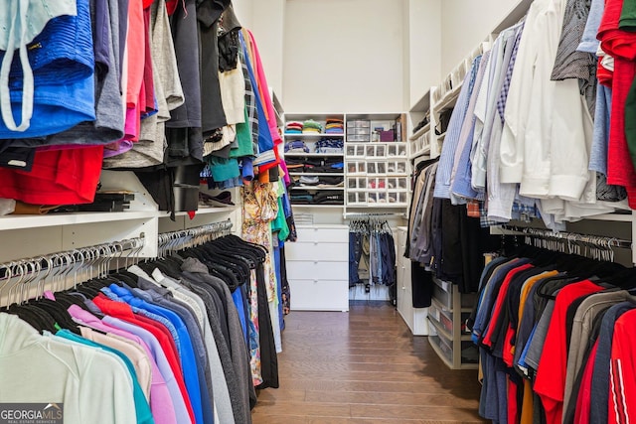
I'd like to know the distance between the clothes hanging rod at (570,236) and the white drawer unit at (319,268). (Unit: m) 3.02
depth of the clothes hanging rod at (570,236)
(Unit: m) 2.21
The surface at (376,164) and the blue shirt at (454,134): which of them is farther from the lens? surface at (376,164)
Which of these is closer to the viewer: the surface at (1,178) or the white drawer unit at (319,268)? surface at (1,178)
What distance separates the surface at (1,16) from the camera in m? 1.15
